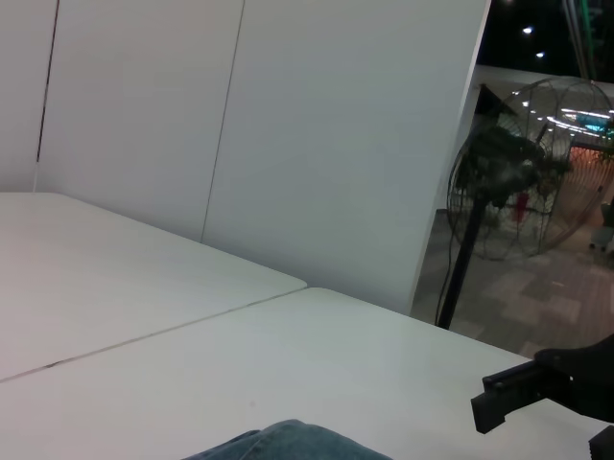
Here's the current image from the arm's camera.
what is distance of the spot at (287, 441) to the camera
(Unit: millimeters) -> 389 millimetres
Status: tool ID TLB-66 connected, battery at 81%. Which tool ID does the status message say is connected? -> The connected tool ID is TLB-66.
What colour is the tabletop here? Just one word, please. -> White
Length of the straight line joining the spot at pixel (392, 184) and the spot at (287, 441) in millimeters? -> 545 millimetres
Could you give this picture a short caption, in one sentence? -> A pale tabletop beside plain upright panels, with a large fan and an indoor floor visible beyond.
Which of the spot at pixel (426, 347) and the spot at pixel (171, 71) is at the front, depth-wise? -> The spot at pixel (426, 347)
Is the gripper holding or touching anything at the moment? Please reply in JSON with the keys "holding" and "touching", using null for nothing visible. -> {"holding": null, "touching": null}
Estimate the camera's range to the spot at pixel (392, 184). (Unit: millimeters) -> 870 millimetres
